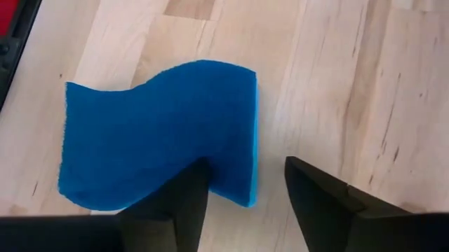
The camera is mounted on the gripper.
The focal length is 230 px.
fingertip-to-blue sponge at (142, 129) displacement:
5.2 centimetres to the left, 1.5 centimetres up, 0.7 centimetres forward.
